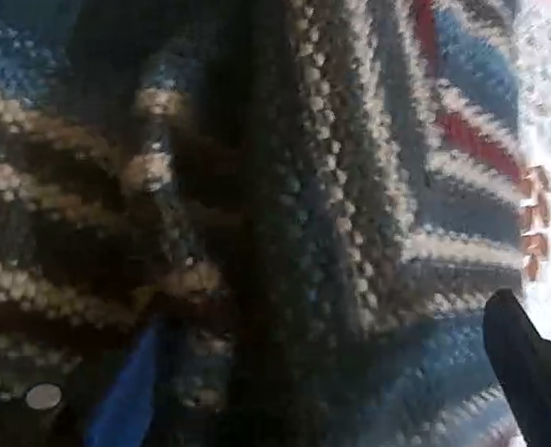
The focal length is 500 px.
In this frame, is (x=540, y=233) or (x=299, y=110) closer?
(x=299, y=110)

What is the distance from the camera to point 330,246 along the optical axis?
4.46 inches

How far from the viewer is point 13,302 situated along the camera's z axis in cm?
11.1

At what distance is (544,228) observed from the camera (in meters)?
0.327

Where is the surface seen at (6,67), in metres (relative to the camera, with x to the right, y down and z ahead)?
(-0.074, -0.040, 0.115)

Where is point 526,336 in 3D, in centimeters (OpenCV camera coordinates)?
(5.1, 2.4, 9.0)

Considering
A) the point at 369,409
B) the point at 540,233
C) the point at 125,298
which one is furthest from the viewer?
the point at 540,233

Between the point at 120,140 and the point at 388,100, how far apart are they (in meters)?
0.075

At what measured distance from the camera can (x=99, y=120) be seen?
0.130 meters

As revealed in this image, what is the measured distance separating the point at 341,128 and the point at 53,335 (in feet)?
0.296

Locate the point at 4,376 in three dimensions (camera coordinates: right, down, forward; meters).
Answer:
(-0.069, 0.040, 0.107)

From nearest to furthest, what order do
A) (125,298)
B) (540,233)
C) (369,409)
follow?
(369,409)
(125,298)
(540,233)

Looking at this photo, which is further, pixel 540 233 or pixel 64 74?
pixel 540 233

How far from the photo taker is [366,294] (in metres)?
0.113

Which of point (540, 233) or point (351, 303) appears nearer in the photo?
point (351, 303)

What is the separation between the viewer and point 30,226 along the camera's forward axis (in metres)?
0.116

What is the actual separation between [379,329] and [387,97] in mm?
61

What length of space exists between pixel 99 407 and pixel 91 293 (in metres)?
0.050

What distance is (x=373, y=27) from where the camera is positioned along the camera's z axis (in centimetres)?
12.8

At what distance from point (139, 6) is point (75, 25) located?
0.023 meters

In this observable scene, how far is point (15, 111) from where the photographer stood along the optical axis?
0.117m

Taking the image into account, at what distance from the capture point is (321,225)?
0.114 metres
